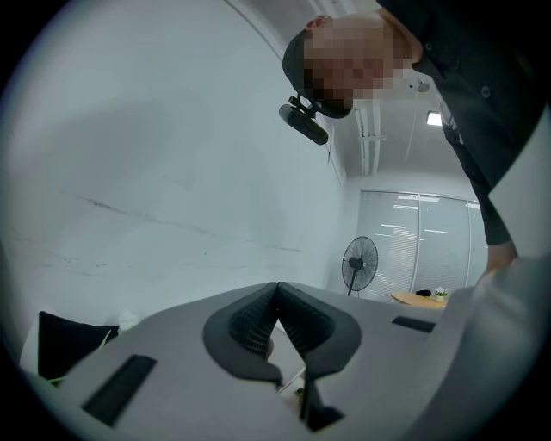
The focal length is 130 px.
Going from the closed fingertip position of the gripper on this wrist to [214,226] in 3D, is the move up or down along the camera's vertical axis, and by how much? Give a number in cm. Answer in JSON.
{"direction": "up", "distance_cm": 3.6}

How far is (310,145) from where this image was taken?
0.872 metres

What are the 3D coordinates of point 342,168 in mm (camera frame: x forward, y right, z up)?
(1934, 1099, 865)

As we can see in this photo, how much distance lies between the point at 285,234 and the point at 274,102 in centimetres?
69.3

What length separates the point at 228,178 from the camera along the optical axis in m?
0.399

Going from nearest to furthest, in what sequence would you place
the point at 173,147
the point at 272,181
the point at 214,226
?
1. the point at 173,147
2. the point at 214,226
3. the point at 272,181

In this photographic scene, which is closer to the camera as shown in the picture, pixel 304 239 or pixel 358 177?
pixel 304 239

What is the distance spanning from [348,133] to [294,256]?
249.7 cm

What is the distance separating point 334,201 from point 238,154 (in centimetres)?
151.5

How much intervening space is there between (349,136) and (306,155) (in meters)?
2.052

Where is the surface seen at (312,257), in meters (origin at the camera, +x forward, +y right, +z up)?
(1.172, 0.349, -0.345)

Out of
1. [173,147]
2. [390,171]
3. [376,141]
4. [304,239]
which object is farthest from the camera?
[390,171]

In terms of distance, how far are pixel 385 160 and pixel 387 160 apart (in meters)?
0.055

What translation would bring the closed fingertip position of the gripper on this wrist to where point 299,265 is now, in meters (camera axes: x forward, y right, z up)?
(0.828, 0.167, -0.287)

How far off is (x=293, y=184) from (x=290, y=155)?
0.165 meters

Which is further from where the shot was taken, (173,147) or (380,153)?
(380,153)

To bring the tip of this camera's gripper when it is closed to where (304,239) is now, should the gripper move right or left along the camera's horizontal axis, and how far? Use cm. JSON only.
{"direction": "right", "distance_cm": 20.5}

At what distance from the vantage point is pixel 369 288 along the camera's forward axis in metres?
1.841

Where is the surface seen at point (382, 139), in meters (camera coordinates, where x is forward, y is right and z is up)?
(1.321, 1.479, 1.129)

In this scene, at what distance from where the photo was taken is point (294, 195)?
29.94 inches

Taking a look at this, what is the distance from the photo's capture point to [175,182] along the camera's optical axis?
0.274 meters

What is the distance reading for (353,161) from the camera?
2367 millimetres

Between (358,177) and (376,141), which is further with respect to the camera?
(358,177)

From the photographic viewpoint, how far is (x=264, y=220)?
0.567 meters

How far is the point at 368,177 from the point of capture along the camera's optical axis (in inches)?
86.12

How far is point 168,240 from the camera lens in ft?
0.908

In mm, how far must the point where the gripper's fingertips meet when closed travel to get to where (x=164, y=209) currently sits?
331
